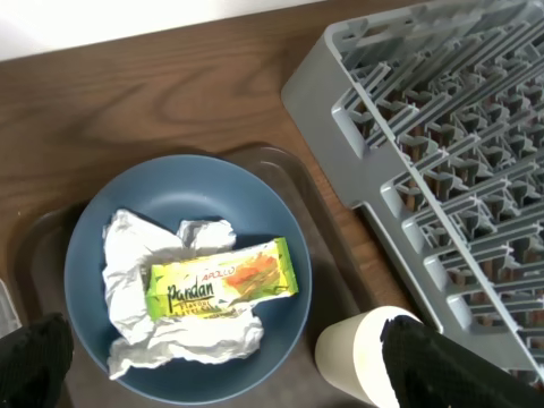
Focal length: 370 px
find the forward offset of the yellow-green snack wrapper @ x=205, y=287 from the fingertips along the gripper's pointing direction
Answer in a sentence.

Measured along the approach axis, the fingertips are short of the yellow-green snack wrapper @ x=205, y=287 by 18.3 cm.

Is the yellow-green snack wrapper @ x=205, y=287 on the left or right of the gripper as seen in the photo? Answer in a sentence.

With the gripper as reference, the yellow-green snack wrapper @ x=205, y=287 sits to the left.

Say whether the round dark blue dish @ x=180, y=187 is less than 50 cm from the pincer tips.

Yes

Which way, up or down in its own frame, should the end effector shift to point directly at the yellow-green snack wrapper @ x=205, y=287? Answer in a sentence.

In the end effector's frame, pointing straight at the yellow-green snack wrapper @ x=205, y=287 requires the gripper to move down.

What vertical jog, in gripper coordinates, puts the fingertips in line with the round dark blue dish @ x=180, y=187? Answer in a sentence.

For the arm to point straight at the round dark blue dish @ x=180, y=187, its up/down shift in the end effector's frame is 6.6 cm down.

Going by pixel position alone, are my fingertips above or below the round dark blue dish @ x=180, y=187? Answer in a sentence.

In the picture, the fingertips are below the round dark blue dish @ x=180, y=187.

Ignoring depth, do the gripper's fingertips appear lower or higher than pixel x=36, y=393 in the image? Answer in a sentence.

In the image, the gripper's fingertips appear higher than pixel x=36, y=393.

